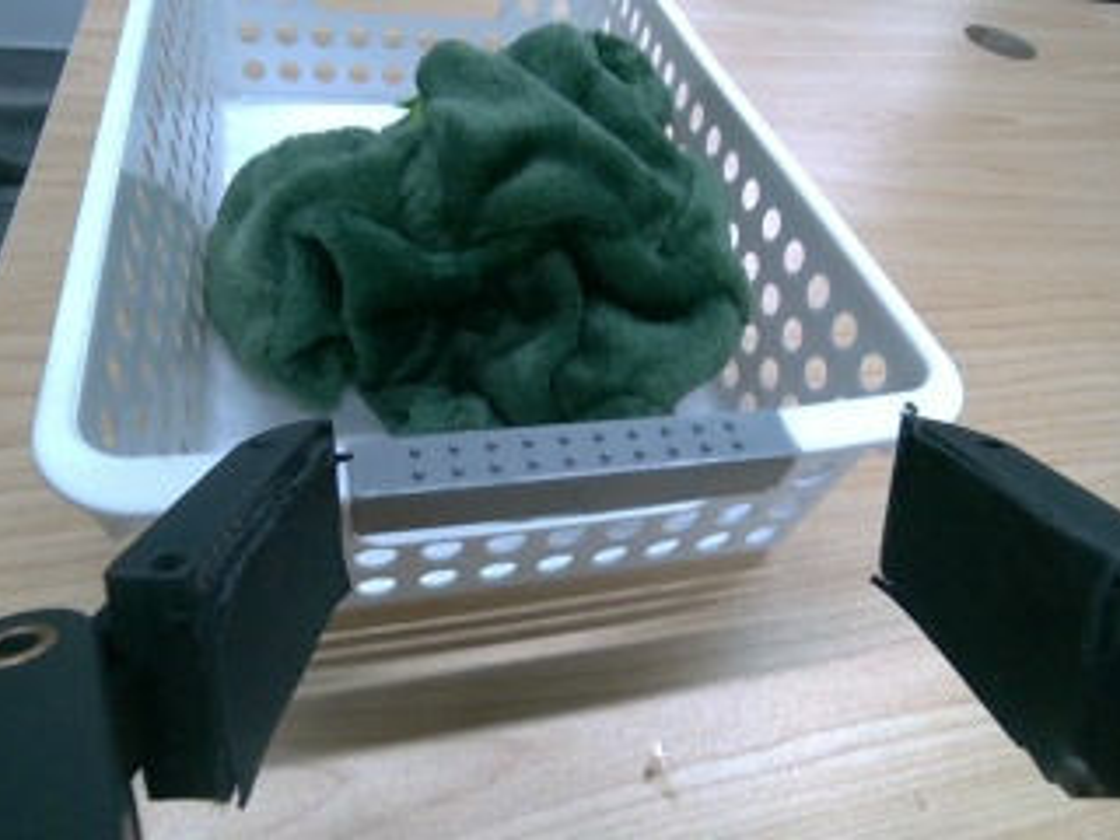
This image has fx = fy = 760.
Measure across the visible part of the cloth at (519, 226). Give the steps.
True size ~ 14.8 cm
Edge pixels: (208, 250), (725, 211)
Size in the image = sqrt((725 - 208)**2 + (250 - 211)**2) = 518 px
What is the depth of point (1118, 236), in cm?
35.9
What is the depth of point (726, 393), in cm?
23.6
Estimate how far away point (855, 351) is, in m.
0.181
